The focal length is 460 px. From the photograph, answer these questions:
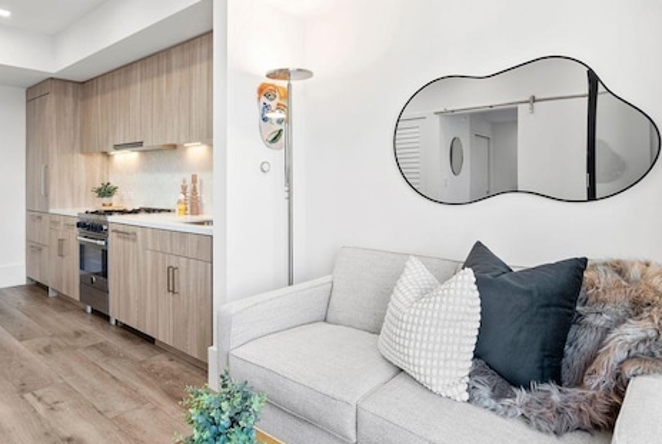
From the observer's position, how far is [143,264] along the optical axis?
11.1 ft

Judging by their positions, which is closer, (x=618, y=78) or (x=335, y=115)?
(x=618, y=78)

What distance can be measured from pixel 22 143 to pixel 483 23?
5.32 metres

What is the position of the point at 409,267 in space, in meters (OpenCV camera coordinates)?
(0.34, 0.19, 2.05)

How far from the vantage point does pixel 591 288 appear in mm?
1725

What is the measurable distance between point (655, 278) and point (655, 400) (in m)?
0.54

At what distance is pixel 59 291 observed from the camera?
464 cm

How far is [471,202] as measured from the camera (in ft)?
7.85

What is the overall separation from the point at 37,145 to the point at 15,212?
0.92 meters

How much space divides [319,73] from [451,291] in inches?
72.1

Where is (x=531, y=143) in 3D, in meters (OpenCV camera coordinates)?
(0.93, -0.37, 2.19)

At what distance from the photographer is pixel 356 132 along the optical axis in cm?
283

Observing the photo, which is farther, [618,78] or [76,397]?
[76,397]

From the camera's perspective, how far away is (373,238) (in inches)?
110

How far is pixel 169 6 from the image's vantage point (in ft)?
9.76

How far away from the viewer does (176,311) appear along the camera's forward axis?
3.13m

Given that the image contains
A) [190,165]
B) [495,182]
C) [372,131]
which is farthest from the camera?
[190,165]

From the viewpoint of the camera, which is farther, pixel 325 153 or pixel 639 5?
pixel 325 153

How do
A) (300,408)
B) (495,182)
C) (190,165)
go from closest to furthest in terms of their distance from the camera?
1. (300,408)
2. (495,182)
3. (190,165)

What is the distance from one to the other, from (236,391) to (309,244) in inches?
79.5

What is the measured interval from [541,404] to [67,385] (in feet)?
8.40

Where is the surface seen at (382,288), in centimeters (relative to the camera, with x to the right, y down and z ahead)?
(25, 33, 235)

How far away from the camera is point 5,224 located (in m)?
5.14
